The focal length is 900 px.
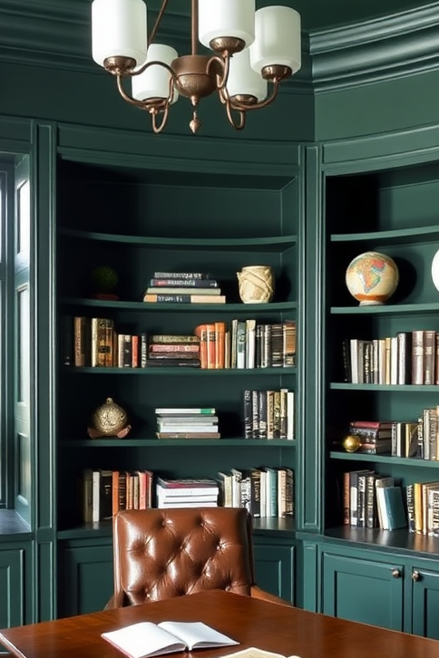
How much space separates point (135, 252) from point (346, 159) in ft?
3.65

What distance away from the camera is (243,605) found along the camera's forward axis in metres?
3.01

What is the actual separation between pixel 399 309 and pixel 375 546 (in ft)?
3.41

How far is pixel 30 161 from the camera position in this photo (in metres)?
4.00

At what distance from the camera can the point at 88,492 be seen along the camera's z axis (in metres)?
4.13

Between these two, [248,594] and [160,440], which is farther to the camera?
[160,440]

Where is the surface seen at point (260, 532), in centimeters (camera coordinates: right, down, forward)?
(19, 95, 418)

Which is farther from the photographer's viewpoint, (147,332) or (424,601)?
(147,332)

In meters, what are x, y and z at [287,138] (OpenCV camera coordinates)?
(0.32, -0.89, 4.36)

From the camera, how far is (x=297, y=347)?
14.1ft

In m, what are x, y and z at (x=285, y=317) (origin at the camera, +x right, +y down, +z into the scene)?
(0.34, -0.05, 4.68)

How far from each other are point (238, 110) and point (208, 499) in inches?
89.1

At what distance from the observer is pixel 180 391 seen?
457 centimetres

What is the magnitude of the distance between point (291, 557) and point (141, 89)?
2436 mm

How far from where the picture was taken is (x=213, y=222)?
4.67 meters

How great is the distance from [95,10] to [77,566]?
2497 mm

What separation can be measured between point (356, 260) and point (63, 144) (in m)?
1.42

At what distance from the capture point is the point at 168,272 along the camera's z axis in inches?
178

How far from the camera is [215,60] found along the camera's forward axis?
2203 mm

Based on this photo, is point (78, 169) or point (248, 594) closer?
point (248, 594)

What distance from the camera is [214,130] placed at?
170 inches
